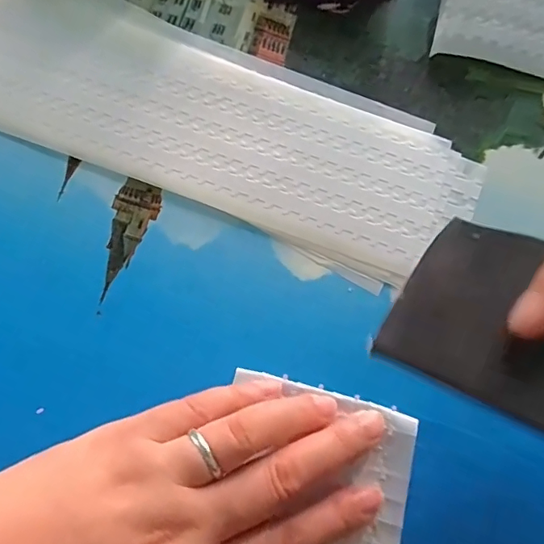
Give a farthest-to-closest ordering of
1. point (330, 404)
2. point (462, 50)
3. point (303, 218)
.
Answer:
1. point (462, 50)
2. point (303, 218)
3. point (330, 404)

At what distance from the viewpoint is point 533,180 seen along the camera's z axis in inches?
10.53

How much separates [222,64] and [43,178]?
0.114m

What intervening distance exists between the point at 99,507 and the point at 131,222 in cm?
12.7

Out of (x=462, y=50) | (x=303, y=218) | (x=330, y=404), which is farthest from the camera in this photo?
(x=462, y=50)

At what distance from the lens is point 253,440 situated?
0.606 ft

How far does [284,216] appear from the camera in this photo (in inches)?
9.69

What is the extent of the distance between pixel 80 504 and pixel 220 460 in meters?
0.049

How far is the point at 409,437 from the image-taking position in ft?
0.725

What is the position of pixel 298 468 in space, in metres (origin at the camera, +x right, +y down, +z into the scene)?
(0.009, 0.073, 0.191)

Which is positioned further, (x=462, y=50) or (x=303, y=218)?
(x=462, y=50)

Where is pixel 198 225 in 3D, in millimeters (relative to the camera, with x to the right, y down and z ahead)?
(-37, -23, 242)

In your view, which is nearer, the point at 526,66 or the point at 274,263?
the point at 274,263

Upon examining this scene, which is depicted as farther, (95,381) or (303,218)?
(303,218)

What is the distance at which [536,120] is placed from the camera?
278mm

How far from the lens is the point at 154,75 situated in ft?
0.845

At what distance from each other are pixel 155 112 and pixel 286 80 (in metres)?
0.075

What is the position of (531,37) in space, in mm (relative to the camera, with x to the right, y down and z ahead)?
(143, -130, 278)

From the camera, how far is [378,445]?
0.731 ft

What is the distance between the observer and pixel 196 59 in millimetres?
264

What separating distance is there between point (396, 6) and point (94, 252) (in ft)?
0.743

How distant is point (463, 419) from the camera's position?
9.12 inches
